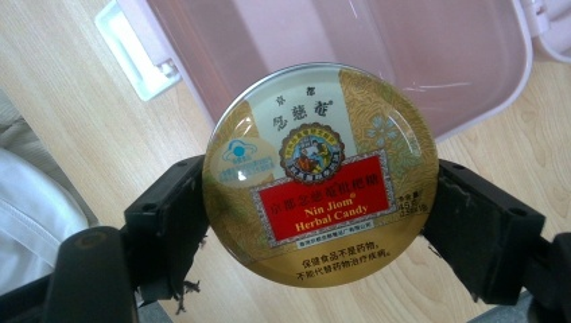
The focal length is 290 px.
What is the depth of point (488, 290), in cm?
6.9
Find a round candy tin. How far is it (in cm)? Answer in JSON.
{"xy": [319, 171], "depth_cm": 8.1}
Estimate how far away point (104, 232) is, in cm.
6.6
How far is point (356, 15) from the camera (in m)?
0.249
